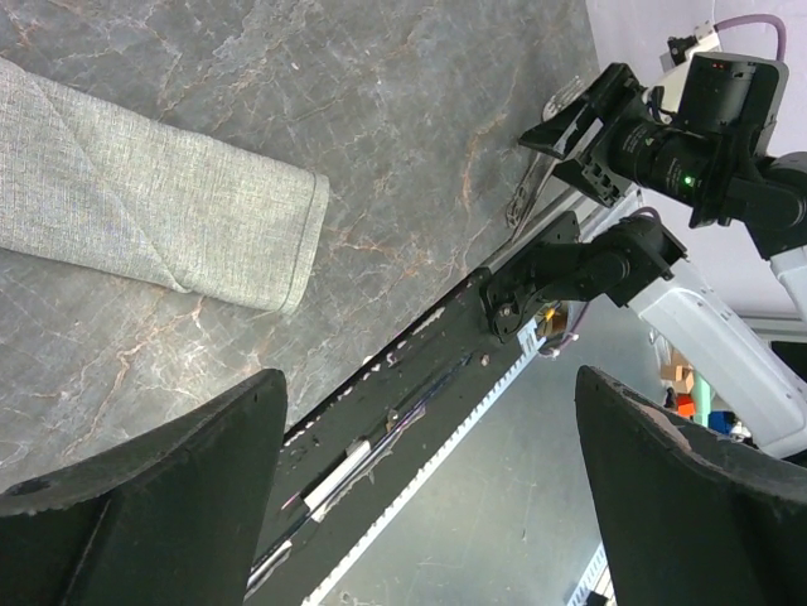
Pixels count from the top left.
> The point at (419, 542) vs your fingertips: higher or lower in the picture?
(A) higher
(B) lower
B
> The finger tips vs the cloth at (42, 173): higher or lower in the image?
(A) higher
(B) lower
B
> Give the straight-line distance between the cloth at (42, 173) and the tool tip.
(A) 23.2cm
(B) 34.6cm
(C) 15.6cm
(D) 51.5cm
A
